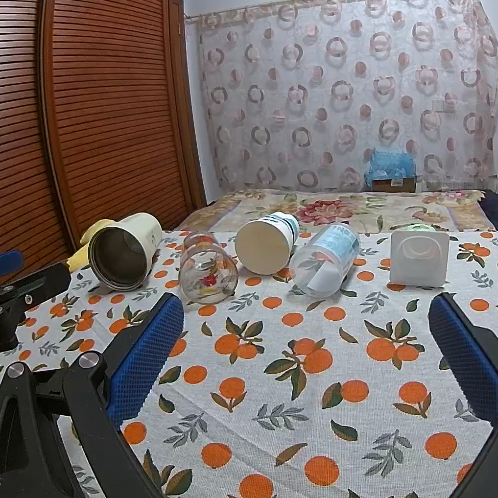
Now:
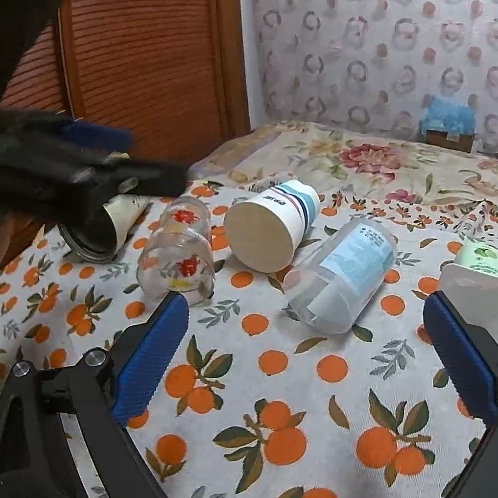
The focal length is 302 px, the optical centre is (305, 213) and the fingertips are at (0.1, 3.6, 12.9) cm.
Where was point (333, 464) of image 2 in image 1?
[354, 364]
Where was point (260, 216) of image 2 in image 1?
[264, 230]
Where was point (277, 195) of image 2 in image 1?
[271, 219]
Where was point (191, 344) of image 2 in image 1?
[228, 322]
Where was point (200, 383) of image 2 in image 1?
[243, 342]
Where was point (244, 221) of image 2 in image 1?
[252, 237]
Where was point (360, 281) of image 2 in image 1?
[340, 253]
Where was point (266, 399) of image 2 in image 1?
[294, 339]
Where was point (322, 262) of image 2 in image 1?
[313, 244]
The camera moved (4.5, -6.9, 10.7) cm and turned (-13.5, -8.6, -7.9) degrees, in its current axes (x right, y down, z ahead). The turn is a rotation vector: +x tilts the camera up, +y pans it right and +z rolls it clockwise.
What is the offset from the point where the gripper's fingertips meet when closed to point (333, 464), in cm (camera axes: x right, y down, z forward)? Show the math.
In image 1: (354, 364)
Lens distortion: too large to triangulate
Estimated depth ≈ 12.8 cm
Right of the camera ≈ 1.6 cm
Down from the camera ≈ 14.4 cm
From the fingertips = (right, down, depth) − fingertips = (1.6, 14.4, 12.8) − (0.1, 3.6, 12.9) = (1.5, 10.8, -0.1) cm
Between the fingers? no
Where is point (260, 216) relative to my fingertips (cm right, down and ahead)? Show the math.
In image 1: (264, 230)
Lens distortion: small
With the camera's turn undone = (264, 230) rotated by (13.5, 8.6, 7.9) degrees = (312, 156)
Shift in y = 156 − 216 = -60 px
Pixels from centre = 156 − 213 = -57 px
Depth = (focal length × move down − pixels from centre × move ahead) / shift = (302 × (-6.9) − (-57) × 10.7) / (-60) = (-2083.8 − (-609.9)) / (-60) = -1473.9 / (-60) = 24.6 cm
Right of the camera = (x − centre x) × depth / focal length = (260 − 305) × 24.6 / 302 = -3.7 cm
Down from the camera = (y − centre y) × depth / focal length = (216 − 213) × 24.6 / 302 = 0.2 cm
From the fingertips = (right, down, depth) − fingertips = (-3.7, 0.2, 24.6) − (0.1, 3.6, 12.9) = (-3.8, -3.4, 11.7) cm
Between the fingers? no
